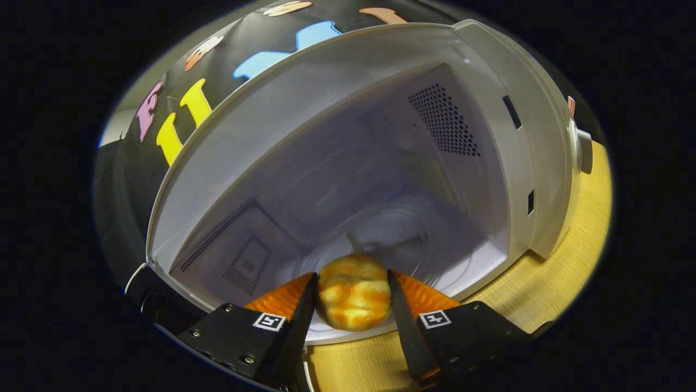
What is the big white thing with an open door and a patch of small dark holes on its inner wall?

It looks like a microwave oven.

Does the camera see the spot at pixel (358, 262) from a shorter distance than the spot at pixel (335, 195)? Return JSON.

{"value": true}

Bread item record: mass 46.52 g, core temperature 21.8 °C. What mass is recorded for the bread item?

46.52 g

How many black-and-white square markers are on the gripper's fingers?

There are two markers, one on each finger.

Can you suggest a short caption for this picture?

Gripper holding a bun at an open microwave

